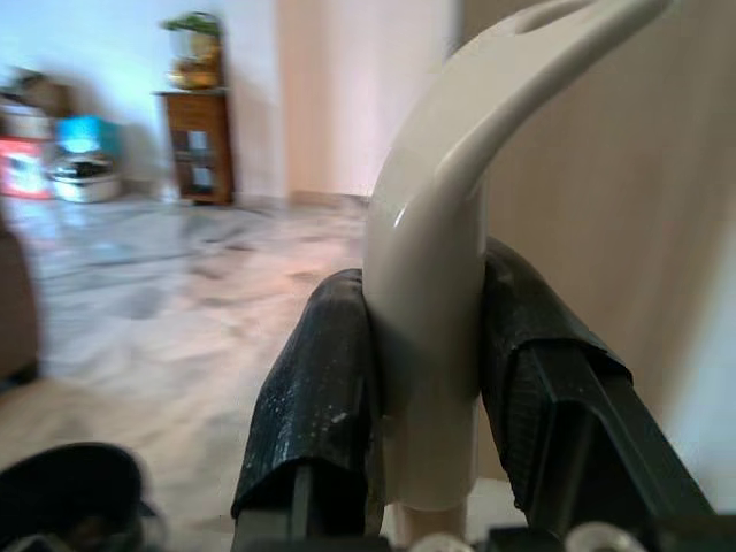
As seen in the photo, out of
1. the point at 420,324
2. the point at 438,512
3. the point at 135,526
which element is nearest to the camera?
the point at 420,324

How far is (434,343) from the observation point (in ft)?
0.24

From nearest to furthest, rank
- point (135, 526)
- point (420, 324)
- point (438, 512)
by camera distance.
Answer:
1. point (420, 324)
2. point (438, 512)
3. point (135, 526)

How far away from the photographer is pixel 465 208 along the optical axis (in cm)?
6.6

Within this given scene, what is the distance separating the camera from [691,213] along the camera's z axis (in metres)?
0.71

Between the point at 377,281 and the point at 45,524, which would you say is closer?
the point at 377,281

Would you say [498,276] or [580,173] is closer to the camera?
[498,276]

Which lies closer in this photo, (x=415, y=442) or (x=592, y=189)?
(x=415, y=442)

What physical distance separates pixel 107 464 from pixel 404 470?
32.85 inches

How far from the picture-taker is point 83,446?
745mm

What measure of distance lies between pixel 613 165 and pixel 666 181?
82mm

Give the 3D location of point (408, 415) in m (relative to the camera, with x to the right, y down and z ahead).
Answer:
(0.007, 0.026, 0.083)

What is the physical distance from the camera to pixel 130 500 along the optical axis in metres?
0.76

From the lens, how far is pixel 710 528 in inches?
3.64

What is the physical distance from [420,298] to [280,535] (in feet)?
0.15

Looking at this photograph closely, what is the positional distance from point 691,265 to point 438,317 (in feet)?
2.73

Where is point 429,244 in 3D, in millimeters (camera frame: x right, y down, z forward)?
(9, -4, 67)

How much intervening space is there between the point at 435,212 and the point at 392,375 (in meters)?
0.03

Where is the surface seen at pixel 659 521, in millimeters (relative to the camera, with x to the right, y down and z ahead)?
(41, 35, 65)

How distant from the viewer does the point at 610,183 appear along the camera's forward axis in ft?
2.35

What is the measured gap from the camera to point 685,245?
729 mm

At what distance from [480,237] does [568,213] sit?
742 mm

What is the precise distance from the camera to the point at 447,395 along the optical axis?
3.16 inches
